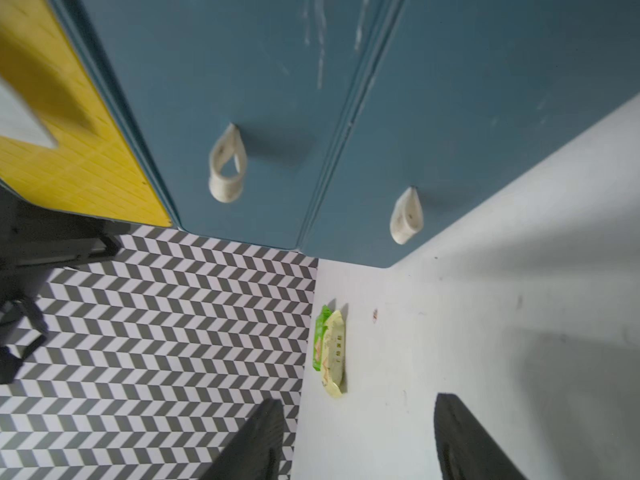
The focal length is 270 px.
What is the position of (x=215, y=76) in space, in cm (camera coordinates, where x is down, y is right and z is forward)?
(-4.3, -2.9, 7.7)

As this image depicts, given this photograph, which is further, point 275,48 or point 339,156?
point 339,156

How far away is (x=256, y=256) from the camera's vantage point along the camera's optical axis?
57.3 centimetres

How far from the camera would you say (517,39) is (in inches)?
2.47

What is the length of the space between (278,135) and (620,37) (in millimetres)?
90

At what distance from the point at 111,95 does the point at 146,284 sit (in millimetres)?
514

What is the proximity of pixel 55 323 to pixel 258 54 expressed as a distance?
0.623 meters

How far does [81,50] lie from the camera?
7.3 cm

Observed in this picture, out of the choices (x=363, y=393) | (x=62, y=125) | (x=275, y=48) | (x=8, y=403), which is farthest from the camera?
(x=8, y=403)

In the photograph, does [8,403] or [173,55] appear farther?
[8,403]

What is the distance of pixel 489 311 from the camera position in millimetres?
111

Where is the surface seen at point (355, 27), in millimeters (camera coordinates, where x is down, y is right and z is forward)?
(-47, 8, 64)

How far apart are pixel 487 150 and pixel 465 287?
6.1cm

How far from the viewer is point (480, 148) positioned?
93 millimetres

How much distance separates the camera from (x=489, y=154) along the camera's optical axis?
0.096 metres

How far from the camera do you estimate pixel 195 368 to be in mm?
515

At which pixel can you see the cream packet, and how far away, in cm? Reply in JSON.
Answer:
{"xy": [332, 354], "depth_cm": 26.4}

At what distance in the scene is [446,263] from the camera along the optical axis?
14.4 centimetres
